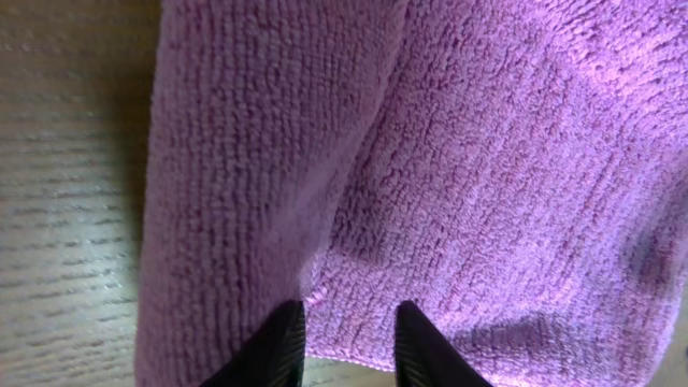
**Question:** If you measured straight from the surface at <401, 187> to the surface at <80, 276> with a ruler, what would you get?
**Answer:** 92 mm

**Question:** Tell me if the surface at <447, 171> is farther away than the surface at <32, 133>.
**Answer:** yes

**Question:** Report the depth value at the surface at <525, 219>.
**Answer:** 134 mm

